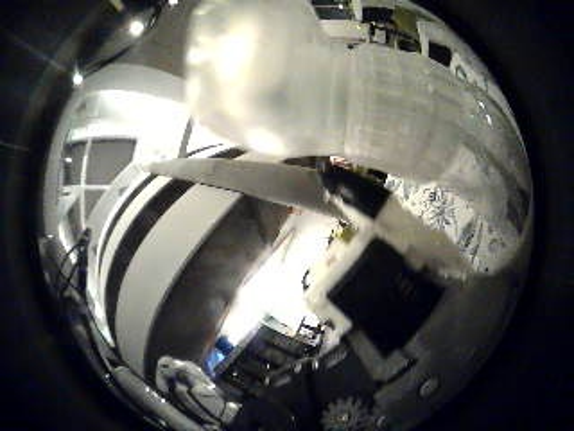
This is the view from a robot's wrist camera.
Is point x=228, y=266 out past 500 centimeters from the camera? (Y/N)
N

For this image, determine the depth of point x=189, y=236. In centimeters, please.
I'd estimate 176.5 centimeters.

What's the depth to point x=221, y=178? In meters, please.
It's 2.420 meters away.

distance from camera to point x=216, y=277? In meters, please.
Somewhere near 2.110 meters.

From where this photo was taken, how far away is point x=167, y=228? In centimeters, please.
It's roughly 186.3 centimeters from the lens.

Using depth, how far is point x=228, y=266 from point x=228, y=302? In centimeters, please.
They're about 104.6 centimeters apart.

